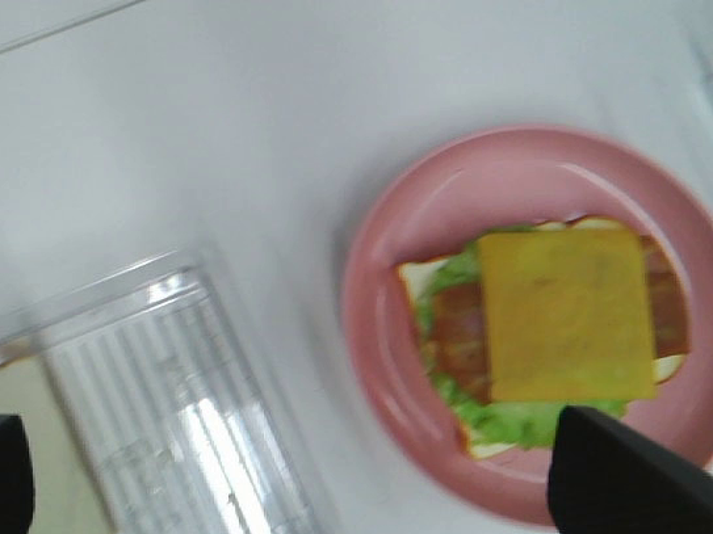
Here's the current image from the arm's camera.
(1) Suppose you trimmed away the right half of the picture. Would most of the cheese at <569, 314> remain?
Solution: no
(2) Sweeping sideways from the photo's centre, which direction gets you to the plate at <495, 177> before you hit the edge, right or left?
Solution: right
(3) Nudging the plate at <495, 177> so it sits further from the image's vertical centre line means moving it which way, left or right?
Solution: right
